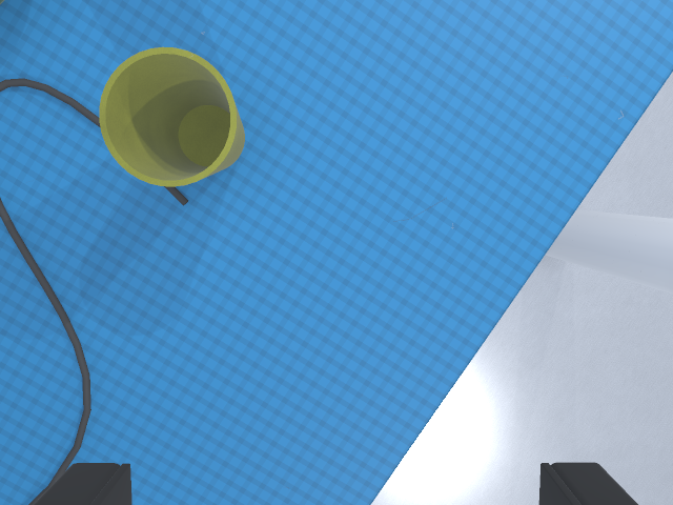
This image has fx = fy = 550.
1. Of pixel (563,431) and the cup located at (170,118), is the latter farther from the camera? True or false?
false
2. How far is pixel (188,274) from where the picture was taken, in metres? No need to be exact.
0.37 m
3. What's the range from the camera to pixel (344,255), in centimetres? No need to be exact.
38 cm
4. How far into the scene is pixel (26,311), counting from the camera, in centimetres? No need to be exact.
37 cm
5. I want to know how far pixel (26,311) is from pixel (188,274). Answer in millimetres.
113 mm
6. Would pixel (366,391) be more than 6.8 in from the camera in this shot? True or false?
true
